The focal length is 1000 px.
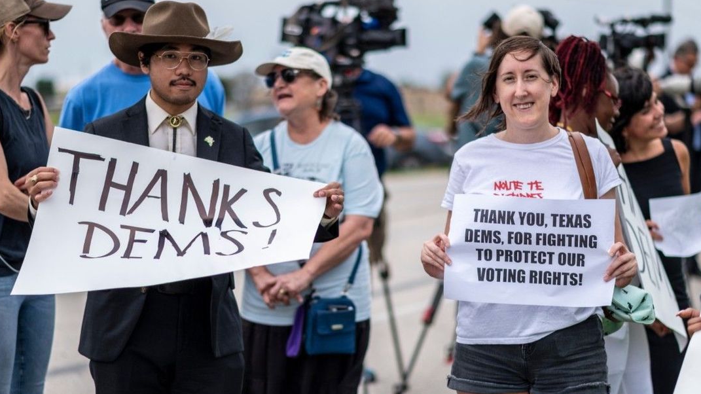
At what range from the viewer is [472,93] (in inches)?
177

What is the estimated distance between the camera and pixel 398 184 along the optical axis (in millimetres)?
22866

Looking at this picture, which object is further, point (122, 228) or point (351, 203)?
point (351, 203)

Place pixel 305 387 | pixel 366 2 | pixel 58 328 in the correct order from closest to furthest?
pixel 305 387 → pixel 366 2 → pixel 58 328

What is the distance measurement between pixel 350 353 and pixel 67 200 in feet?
5.47

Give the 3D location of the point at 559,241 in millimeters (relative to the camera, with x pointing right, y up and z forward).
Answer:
(666, -140, 3186)

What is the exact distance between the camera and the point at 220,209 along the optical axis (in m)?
3.35

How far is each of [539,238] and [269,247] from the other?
877 mm

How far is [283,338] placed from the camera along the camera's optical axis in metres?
4.39

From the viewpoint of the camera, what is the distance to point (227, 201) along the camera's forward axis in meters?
3.36

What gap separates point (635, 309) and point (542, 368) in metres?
0.41

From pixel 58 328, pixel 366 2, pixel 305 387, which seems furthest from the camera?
pixel 58 328

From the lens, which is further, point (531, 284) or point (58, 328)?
point (58, 328)

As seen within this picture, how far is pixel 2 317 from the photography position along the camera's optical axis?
12.0 ft

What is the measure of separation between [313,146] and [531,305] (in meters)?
1.61

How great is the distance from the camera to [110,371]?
3.21 metres

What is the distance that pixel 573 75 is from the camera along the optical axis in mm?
3944

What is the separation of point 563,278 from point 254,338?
1691 millimetres

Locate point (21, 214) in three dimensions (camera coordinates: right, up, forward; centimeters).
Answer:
(-118, -6, 358)

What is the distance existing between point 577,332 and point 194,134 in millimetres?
1420

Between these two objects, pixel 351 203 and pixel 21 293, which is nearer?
pixel 21 293

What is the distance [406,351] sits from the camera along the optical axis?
7157 millimetres

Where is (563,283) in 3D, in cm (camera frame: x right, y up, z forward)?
(67, -27, 317)
